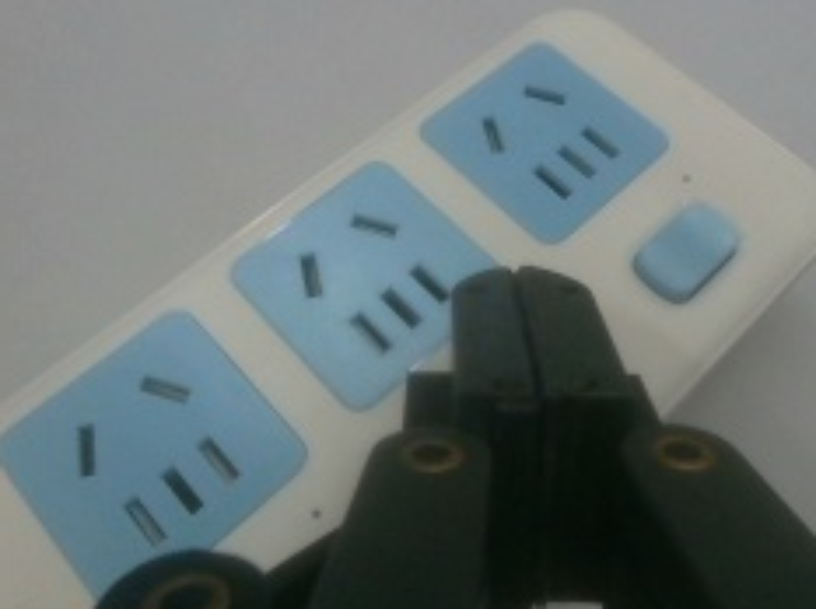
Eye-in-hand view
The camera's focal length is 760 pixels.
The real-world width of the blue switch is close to twelve millimetres.
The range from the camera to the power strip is one hundred thirty-six millimetres.
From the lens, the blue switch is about one hundred twenty-eight millimetres away.
